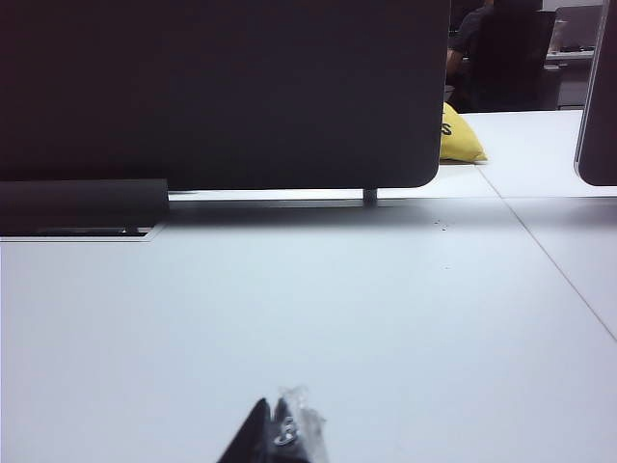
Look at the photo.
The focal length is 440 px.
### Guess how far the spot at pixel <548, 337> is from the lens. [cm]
It's 38.1cm away.

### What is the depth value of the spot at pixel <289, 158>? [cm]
Somewhere near 65.0cm.

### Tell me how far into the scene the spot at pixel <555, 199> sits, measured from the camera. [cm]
68.3cm.

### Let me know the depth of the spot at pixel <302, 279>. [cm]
Somewhere near 48.8cm.

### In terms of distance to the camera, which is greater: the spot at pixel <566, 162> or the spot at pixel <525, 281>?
The farther one is the spot at pixel <566, 162>.

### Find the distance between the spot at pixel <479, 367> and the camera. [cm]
It's about 35.2cm away.

